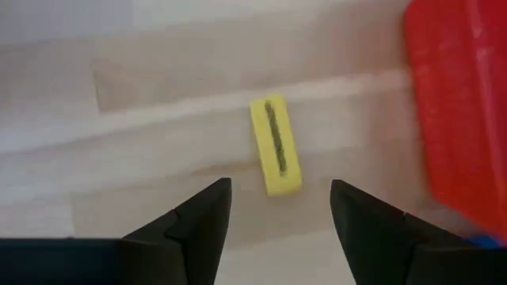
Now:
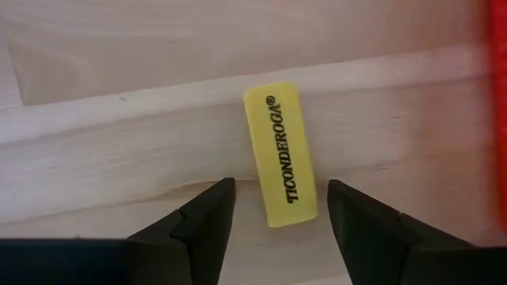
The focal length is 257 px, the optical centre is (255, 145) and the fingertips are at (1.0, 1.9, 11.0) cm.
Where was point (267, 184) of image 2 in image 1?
[266, 165]
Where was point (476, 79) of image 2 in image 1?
[406, 91]
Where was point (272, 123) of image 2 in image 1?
[269, 123]
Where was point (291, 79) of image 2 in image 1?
[280, 93]
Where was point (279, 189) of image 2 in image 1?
[274, 168]
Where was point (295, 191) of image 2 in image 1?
[285, 168]
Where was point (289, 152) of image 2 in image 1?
[281, 142]
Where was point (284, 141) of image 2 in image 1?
[277, 134]
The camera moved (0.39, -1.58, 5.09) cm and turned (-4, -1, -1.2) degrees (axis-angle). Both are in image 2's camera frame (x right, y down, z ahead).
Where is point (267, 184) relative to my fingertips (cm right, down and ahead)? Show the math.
In image 1: (266, 165)
Lens distortion: small
Without the rotation = (266, 165) rotated by (4, 1, 1.2) degrees = (270, 147)
Parallax in y = 147 - 184 = -37 px
Pixels from centre = 147 - 145 = 2 px
Depth = (focal length * move down - pixels from centre * move ahead) / parallax = (257 * (-1.58) - 2 * 5.09) / (-37) = (-406.06 - 10.18) / (-37) = -416.24 / (-37) = 11.2 cm
Right of the camera = (x - centre x) * depth / focal length = (267 - 255) * 11.2 / 257 = 0.5 cm
Down from the camera = (y - centre y) * depth / focal length = (184 - 145) * 11.2 / 257 = 1.7 cm
Offset = (right, down, depth) - fingertips = (0.5, 1.7, 11.2) - (1.0, 1.9, 11.0) = (-0.5, -0.2, 0.2) cm
Between the fingers? yes
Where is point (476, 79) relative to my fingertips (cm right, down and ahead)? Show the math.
In image 1: (406, 91)
Lens distortion: small
Without the rotation = (406, 91) rotated by (4, 1, 1.2) degrees = (416, 75)
Parallax in x = 416 - 476 = -60 px
Pixels from centre = 416 - 255 = 161 px
Depth = (focal length * move right - pixels from centre * move ahead) / parallax = (257 * 0.39 - 161 * 5.09) / (-60) = (100.23 - 819.49) / (-60) = -719.26 / (-60) = 12.0 cm
Right of the camera = (x - centre x) * depth / focal length = (476 - 255) * 12.0 / 257 = 10.3 cm
Down from the camera = (y - centre y) * depth / focal length = (79 - 145) * 12.0 / 257 = -3.1 cm
Offset = (right, down, depth) - fingertips = (10.3, -3.1, 12.0) - (1.0, 1.9, 11.0) = (9.3, -5.0, 1.0) cm
Between the fingers? no
